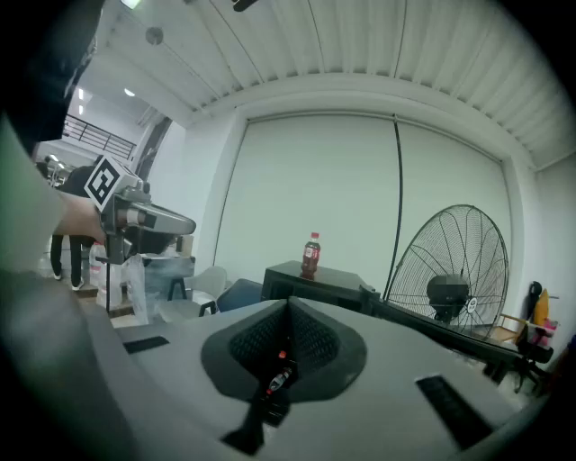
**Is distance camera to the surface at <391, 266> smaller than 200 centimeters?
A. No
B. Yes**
B

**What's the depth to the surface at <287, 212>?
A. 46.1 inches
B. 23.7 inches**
A

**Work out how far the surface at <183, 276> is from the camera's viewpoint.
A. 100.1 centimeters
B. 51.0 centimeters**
A

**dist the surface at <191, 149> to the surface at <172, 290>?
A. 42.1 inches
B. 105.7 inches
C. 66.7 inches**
C

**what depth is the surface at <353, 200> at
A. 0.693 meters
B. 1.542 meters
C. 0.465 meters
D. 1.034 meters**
D

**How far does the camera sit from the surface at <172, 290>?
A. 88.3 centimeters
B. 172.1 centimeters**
A

